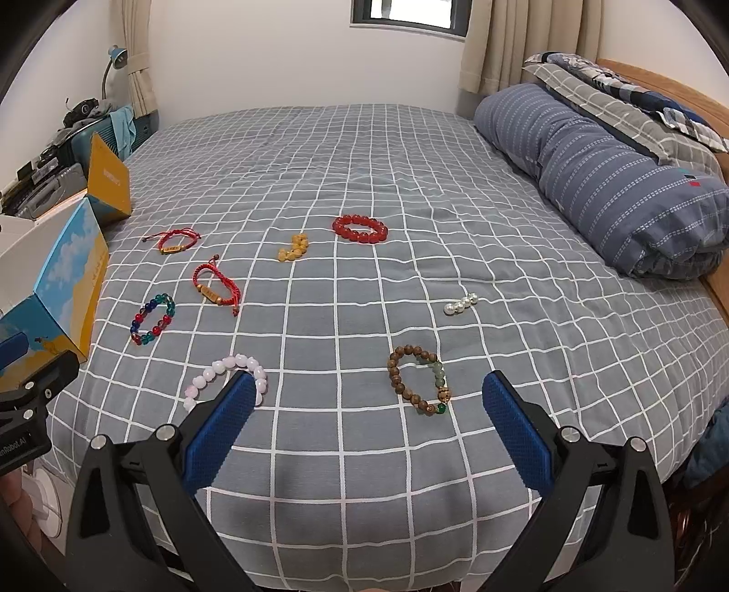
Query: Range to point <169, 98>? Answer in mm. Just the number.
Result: 827
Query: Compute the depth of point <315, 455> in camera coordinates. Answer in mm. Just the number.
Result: 178
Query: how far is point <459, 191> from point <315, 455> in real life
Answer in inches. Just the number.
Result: 21.8
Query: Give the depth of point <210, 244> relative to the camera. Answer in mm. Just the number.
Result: 350
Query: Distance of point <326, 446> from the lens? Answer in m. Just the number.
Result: 0.185
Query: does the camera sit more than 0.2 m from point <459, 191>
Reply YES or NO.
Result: YES
